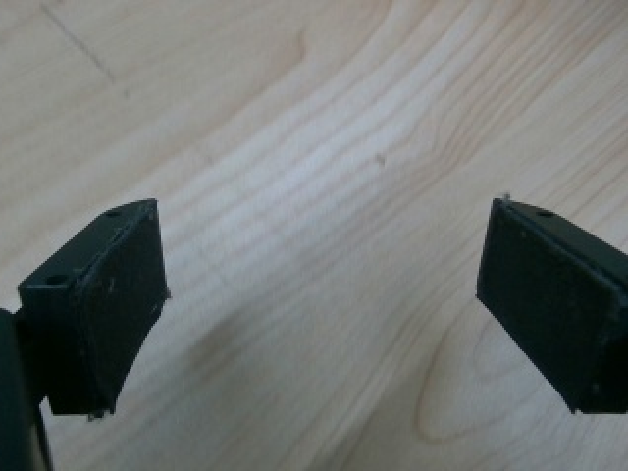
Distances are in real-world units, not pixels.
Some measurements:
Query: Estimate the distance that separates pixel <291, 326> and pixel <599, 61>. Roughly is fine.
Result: 16 centimetres.
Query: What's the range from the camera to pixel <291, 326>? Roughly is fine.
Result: 12 centimetres.
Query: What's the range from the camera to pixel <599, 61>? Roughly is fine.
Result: 17 centimetres.
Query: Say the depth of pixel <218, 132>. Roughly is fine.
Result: 16 centimetres.
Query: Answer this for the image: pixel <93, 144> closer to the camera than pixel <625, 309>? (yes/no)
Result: No.
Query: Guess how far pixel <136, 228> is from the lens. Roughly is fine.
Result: 8 centimetres.
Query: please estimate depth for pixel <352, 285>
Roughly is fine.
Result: 13 centimetres.
